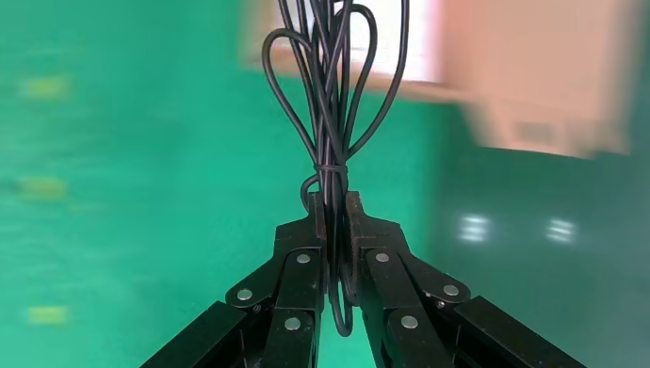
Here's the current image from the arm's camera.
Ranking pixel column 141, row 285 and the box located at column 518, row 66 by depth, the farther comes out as the box located at column 518, row 66.
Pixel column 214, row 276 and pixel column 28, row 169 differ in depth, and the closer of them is pixel column 28, row 169.
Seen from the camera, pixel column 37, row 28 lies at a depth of 23.0 cm.
